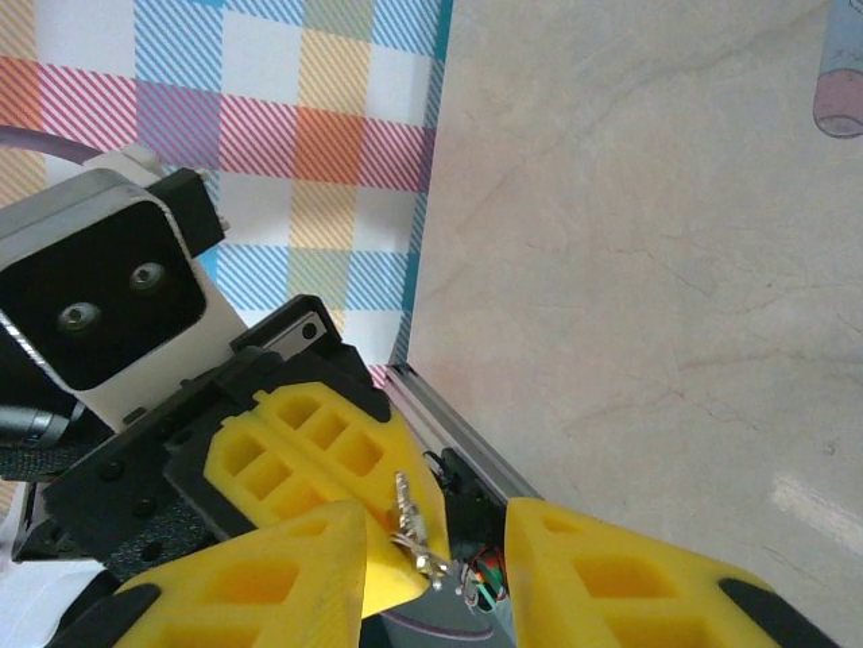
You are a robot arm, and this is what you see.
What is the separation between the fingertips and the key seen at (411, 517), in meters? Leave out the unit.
0.03
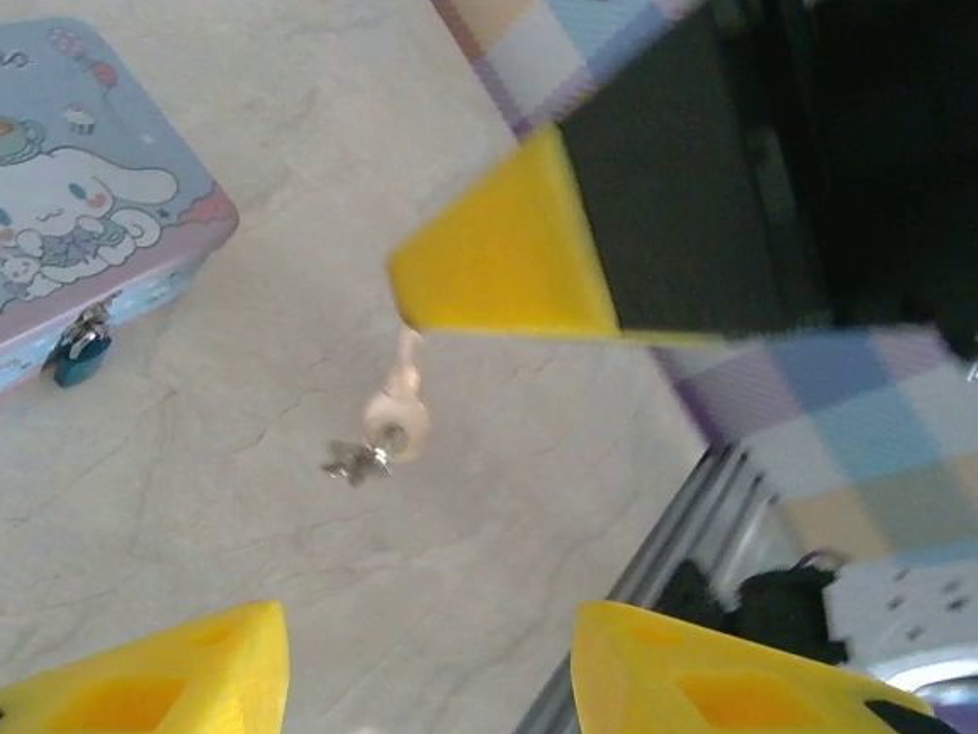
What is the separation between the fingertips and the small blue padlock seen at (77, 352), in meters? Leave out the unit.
0.27
